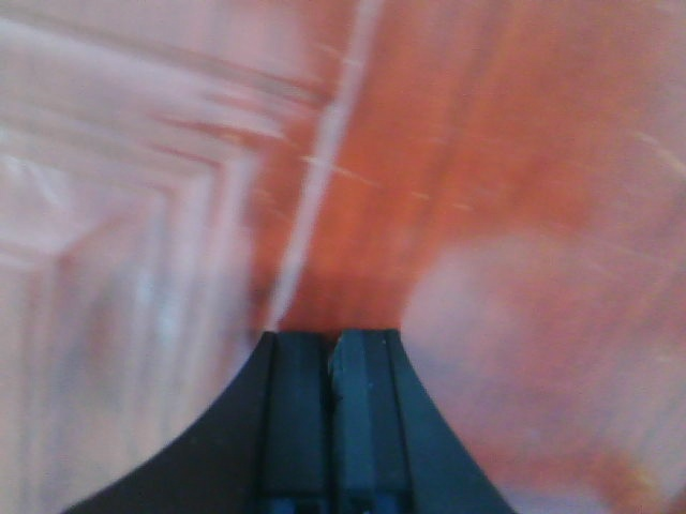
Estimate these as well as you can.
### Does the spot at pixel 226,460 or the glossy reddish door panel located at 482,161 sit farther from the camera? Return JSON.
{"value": "glossy reddish door panel located at 482,161"}

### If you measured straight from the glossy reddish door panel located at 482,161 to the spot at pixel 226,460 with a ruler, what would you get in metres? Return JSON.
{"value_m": 0.073}

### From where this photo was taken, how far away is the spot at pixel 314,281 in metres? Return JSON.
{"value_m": 0.116}

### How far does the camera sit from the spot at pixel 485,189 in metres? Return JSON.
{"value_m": 0.109}

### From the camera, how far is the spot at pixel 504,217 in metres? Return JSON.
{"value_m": 0.110}

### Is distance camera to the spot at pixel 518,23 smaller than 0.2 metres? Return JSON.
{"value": true}

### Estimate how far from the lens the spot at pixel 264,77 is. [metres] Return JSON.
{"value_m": 0.101}

